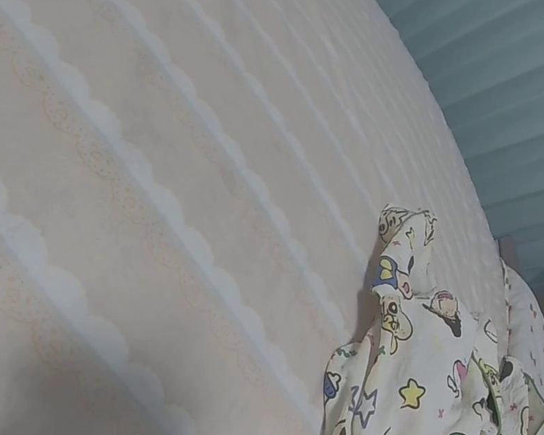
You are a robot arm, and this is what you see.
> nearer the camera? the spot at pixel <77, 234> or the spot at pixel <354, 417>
the spot at pixel <77, 234>
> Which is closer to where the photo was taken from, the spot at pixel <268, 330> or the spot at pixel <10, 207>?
the spot at pixel <10, 207>
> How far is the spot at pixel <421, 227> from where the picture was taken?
39 cm
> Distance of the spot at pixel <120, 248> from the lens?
16 cm
